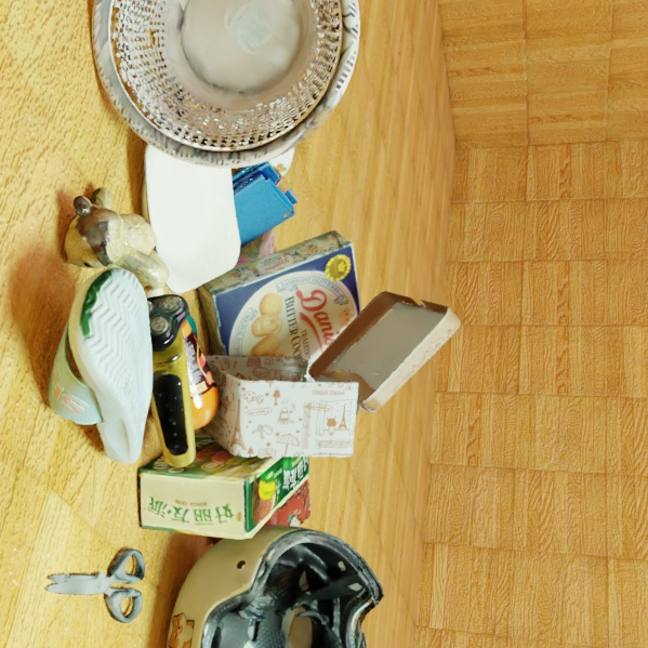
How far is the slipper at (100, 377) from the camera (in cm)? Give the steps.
Edge pixels: (138, 280), (106, 454)
Physical span parallel to the image plane: about 14.3 cm
Span in the image = sqrt((138 - 106)^2 + (454 - 280)^2) = 177 px
Focal length: about 990 px
Distance = focal length * physical span / span in the image = 990 * 14.3 / 177 = 80.0 cm
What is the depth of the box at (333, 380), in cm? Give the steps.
Edge pixels: (207, 426), (452, 335)
Physical span parallel to the image plane: about 27.5 cm
Span in the image = sqrt((452 - 207)^2 + (426 - 335)^2) = 261 px
Distance = focal length * physical span / span in the image = 990 * 27.5 / 261 = 104.3 cm
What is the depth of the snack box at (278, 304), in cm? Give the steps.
Edge pixels: (198, 296), (359, 296)
Physical span parallel to the image plane: about 18.7 cm
Span in the image = 359 - 198 = 161 px
Distance = focal length * physical span / span in the image = 990 * 18.7 / 161 = 115.0 cm
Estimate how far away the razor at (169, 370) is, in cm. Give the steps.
Edge pixels: (167, 294), (176, 467)
Physical span parallel to the image plane: about 16.0 cm
Span in the image = sqrt((176 - 167)^2 + (467 - 294)^2) = 173 px
Distance = focal length * physical span / span in the image = 990 * 16.0 / 173 = 91.6 cm
